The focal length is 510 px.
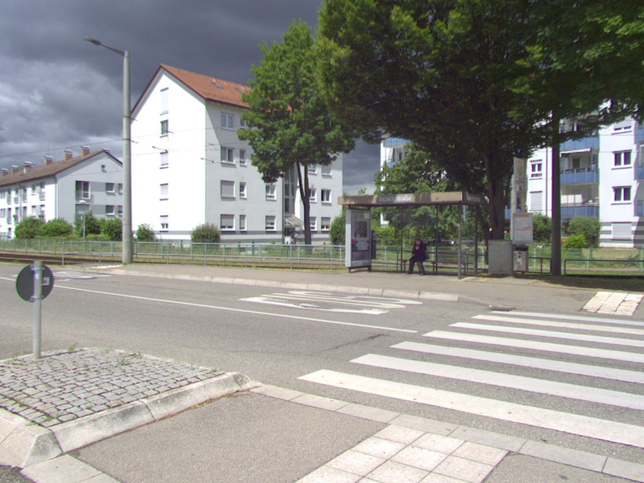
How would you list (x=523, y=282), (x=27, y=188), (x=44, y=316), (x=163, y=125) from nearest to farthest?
(x=44, y=316) < (x=523, y=282) < (x=163, y=125) < (x=27, y=188)

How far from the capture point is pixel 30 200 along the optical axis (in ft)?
218

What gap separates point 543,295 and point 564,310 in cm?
140

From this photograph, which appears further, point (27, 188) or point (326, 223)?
point (27, 188)

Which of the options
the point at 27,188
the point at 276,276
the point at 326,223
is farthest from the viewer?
the point at 27,188

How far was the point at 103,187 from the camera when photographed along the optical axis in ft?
208

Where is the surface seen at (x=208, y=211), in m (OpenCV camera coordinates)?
(-9.02, -2.35, 40.60)

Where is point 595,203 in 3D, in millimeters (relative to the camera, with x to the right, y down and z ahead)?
(21539, -2898, 40481)

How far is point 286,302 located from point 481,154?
26.3 ft

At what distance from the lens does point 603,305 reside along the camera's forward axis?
34.4ft

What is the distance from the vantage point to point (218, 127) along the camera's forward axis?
4107 centimetres

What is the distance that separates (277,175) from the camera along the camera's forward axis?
31924 mm

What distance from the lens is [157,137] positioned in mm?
45413

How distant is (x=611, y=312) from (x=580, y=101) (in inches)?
176

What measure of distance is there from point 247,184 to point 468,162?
29.7m

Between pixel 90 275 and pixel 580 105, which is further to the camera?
pixel 90 275

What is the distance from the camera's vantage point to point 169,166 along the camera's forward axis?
144 feet

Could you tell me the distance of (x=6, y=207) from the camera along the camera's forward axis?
73763 millimetres

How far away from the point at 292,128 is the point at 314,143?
1603mm

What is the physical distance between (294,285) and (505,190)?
744cm

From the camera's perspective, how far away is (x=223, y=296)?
1274cm

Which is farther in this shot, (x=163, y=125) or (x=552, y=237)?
(x=163, y=125)

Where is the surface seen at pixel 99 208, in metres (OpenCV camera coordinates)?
(-27.63, -4.01, 63.17)
